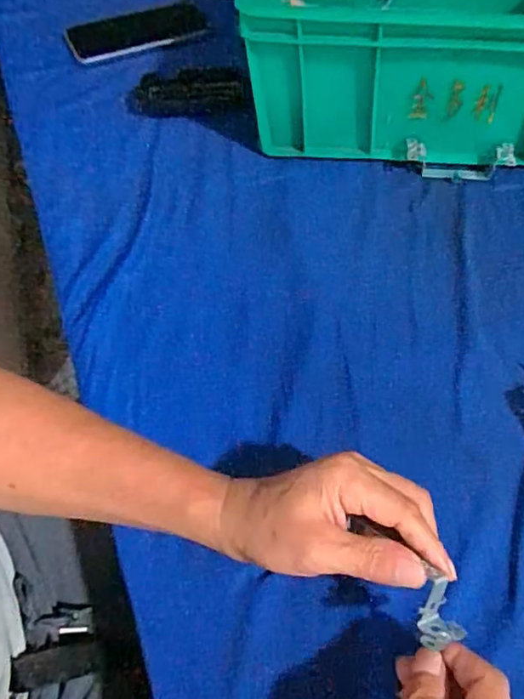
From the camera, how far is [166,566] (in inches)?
15.37

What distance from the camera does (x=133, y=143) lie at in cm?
61.7

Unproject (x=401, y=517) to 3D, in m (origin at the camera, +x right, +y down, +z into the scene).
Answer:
(0.081, 0.095, 0.296)

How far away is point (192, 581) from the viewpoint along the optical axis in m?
0.38

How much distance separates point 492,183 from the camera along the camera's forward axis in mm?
541

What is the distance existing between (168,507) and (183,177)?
36.2 cm

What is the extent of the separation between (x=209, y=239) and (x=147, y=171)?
0.11 m

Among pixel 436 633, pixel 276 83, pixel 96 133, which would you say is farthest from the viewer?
pixel 96 133

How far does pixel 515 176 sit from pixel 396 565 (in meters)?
0.43

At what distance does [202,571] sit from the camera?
1.256 ft

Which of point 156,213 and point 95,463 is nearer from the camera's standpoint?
point 95,463

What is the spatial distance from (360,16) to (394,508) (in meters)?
0.40

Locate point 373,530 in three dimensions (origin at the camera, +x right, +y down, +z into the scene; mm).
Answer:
(68, 106, 308)

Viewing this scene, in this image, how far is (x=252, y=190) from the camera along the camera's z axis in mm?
570

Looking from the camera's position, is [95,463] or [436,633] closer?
[436,633]

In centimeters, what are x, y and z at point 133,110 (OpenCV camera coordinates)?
(-12.7, -25.6, 65.1)

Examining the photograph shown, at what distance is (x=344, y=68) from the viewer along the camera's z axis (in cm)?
49.6

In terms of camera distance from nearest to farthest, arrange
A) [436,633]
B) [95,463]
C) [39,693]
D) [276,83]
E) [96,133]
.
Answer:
1. [436,633]
2. [95,463]
3. [39,693]
4. [276,83]
5. [96,133]

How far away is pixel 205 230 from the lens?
55.3 cm

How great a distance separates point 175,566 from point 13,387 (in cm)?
15.7

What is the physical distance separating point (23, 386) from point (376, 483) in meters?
0.22

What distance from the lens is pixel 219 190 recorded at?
22.55 inches
